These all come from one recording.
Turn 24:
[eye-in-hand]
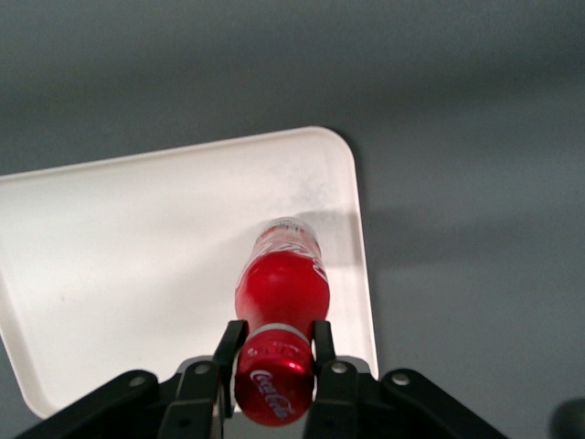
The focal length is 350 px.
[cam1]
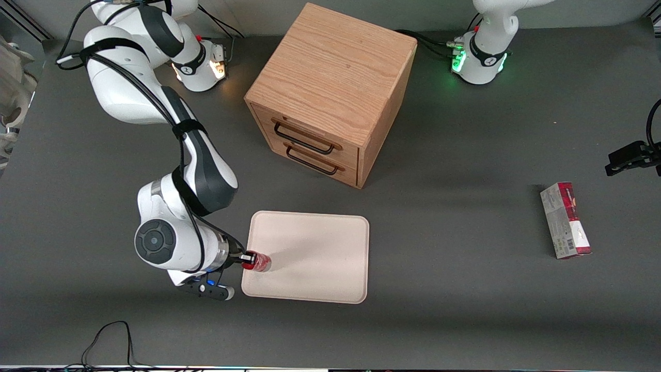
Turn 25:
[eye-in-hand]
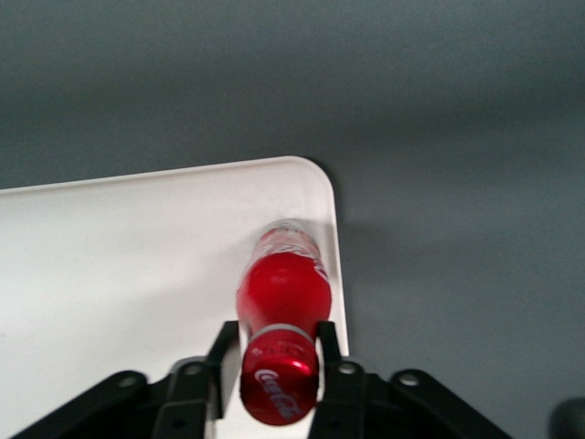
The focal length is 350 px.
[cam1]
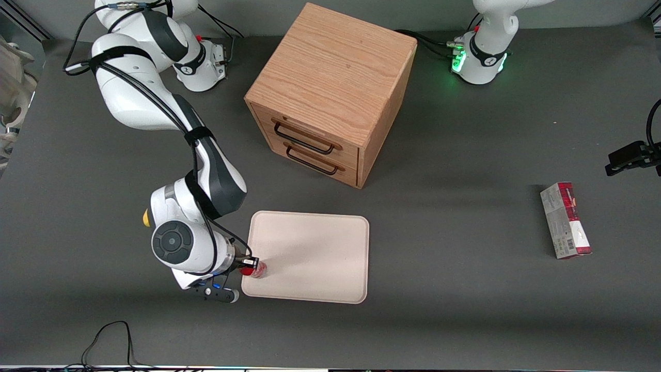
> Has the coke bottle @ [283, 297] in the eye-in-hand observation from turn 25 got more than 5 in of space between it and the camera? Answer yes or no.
yes
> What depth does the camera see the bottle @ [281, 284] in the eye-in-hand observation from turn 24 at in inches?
6.4 in, roughly.
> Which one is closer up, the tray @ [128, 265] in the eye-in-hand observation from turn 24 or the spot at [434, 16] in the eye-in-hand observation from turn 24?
The spot at [434, 16] in the eye-in-hand observation from turn 24 is closer.
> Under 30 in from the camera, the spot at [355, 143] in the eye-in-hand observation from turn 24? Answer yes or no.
yes
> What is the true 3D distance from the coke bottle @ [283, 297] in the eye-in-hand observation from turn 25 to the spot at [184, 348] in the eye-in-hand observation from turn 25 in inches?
About 7.8 in, straight-line.
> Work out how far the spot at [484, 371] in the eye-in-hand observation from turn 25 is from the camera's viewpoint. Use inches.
The camera is 12.4 in from the spot at [484, 371] in the eye-in-hand observation from turn 25.
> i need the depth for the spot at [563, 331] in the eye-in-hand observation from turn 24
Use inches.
Looks like 12.6 in.
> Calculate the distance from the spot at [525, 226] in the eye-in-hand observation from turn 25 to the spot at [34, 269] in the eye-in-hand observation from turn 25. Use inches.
roughly 16.5 in
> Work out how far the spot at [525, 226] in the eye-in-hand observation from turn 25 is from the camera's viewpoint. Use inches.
The camera is 11.6 in from the spot at [525, 226] in the eye-in-hand observation from turn 25.
